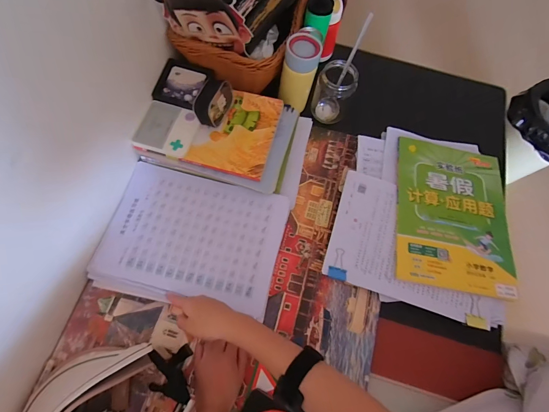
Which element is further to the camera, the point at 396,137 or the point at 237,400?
the point at 396,137

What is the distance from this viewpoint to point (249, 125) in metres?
0.560

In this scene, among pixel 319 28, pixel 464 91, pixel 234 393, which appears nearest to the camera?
pixel 234 393

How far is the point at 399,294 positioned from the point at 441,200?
0.651 feet

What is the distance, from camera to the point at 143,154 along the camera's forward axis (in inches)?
21.36

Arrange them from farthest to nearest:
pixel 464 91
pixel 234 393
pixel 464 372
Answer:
pixel 464 91 → pixel 464 372 → pixel 234 393

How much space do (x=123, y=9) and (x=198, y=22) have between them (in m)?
0.111

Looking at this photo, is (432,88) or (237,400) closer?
(237,400)

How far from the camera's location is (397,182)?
1.940 feet

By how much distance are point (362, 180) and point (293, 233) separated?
168 millimetres

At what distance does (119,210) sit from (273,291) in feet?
1.019

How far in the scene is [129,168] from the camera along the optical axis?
0.548 meters

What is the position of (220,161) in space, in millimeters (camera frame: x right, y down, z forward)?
(-96, -78, 535)

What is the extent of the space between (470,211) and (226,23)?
53.8 centimetres

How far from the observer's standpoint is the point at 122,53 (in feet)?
1.566

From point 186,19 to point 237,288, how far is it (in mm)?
452

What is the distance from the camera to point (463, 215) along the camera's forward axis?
56.9 centimetres

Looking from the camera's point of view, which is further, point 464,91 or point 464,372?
point 464,91

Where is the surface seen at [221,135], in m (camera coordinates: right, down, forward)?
(-0.096, -0.129, 0.554)

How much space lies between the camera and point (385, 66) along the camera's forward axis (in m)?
0.730

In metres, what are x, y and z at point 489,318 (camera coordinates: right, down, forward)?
(0.363, 0.191, 0.524)

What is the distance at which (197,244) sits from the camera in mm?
531

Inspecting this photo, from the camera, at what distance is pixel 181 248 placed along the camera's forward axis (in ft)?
1.732
